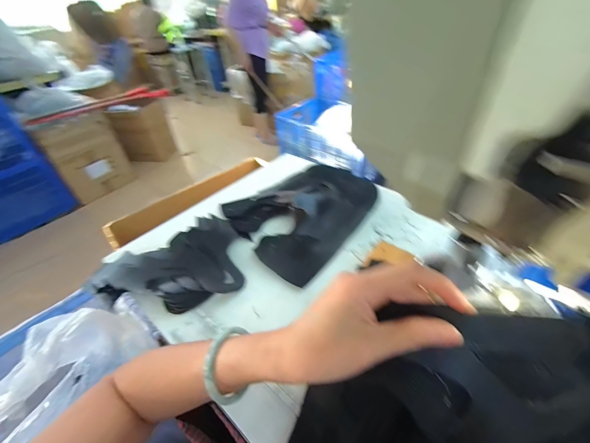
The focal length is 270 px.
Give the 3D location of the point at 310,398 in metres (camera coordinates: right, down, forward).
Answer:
(0.017, 0.200, 0.306)

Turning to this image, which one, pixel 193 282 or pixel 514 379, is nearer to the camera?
pixel 514 379

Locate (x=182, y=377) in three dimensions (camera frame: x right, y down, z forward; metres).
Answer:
(-0.101, 0.141, 0.245)

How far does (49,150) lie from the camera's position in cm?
214.2

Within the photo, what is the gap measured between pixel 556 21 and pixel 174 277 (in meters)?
0.482

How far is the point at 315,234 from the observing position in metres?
0.519

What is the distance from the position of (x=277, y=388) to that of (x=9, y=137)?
8.826 ft

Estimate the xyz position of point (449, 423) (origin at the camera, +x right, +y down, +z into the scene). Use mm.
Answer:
(104, 135, 182)

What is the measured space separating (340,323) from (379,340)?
0.027m

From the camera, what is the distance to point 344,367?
0.176 metres

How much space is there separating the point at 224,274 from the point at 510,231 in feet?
1.329

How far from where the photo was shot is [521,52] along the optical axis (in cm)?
8.4

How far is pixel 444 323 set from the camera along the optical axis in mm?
176

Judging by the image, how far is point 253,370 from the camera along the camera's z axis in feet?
0.662

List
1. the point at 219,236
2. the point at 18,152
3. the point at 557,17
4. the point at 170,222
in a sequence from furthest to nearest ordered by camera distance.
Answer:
the point at 18,152, the point at 170,222, the point at 219,236, the point at 557,17

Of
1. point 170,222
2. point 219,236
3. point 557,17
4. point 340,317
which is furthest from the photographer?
point 170,222

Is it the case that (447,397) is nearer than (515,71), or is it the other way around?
(515,71)

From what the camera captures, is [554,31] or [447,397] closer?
[554,31]

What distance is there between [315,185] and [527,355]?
1.642 feet

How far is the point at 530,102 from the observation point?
0.091 meters

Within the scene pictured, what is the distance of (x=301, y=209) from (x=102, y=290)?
36.5 cm

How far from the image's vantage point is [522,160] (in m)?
0.103

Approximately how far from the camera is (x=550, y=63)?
0.272 ft
